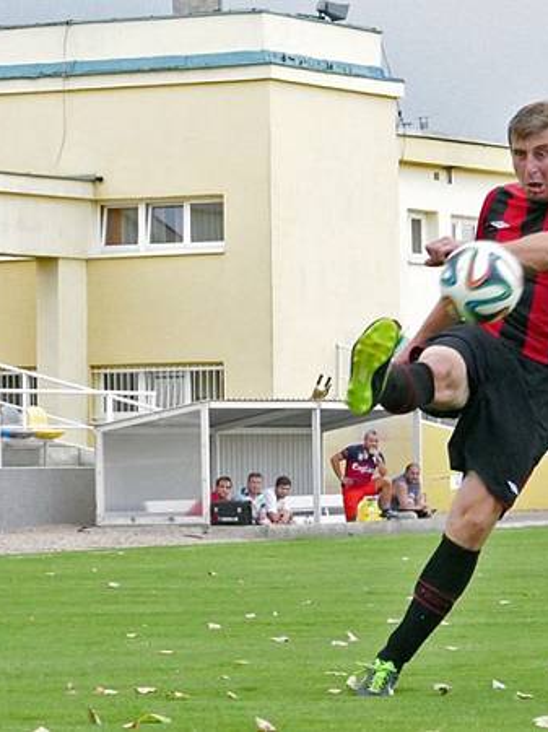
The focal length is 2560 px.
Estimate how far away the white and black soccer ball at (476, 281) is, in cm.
887.5
